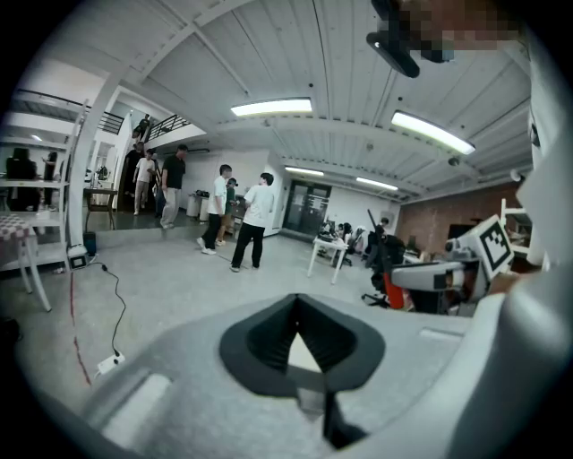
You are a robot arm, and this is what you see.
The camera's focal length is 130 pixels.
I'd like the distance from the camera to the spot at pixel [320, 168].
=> 3869 mm
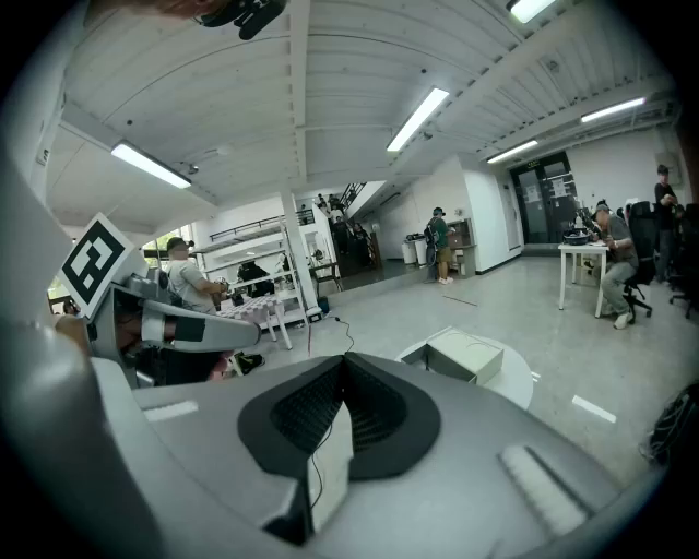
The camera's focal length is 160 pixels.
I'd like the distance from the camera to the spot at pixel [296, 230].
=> 3143 mm
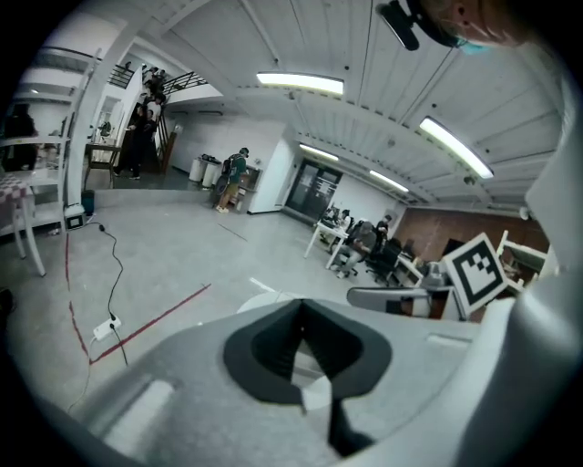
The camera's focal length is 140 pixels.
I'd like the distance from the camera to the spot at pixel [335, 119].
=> 2294 mm
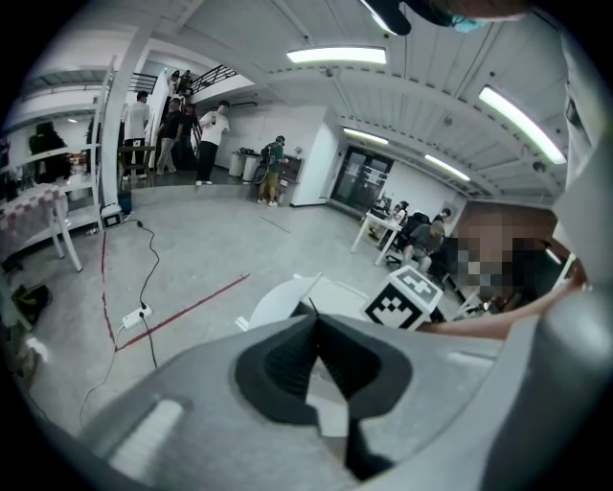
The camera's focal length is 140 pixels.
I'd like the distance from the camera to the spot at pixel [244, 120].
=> 3431 mm
